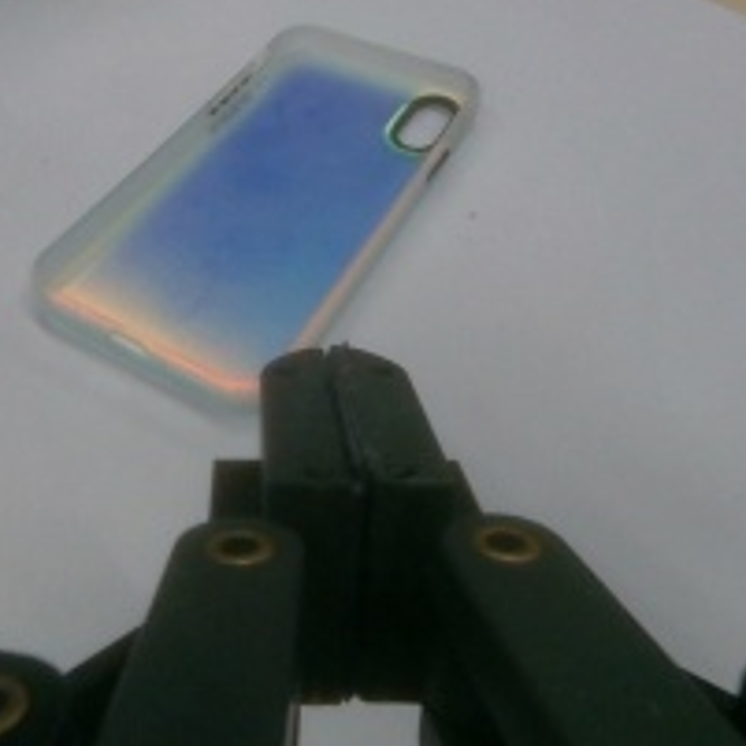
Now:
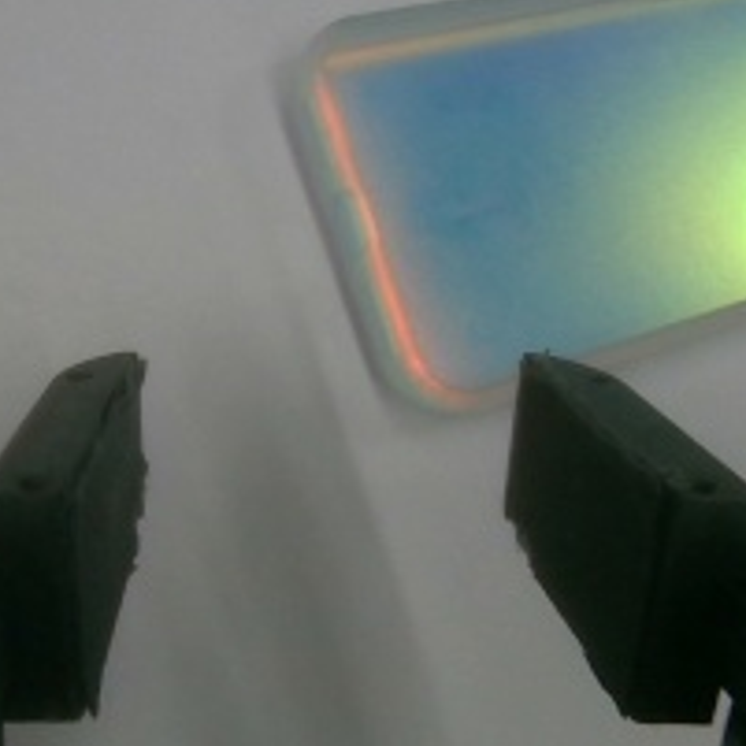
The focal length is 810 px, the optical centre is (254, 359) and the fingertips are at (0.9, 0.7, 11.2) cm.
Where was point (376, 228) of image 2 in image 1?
[145, 338]
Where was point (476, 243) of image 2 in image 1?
[213, 307]
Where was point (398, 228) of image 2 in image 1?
[160, 331]
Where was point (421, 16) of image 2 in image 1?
[97, 225]
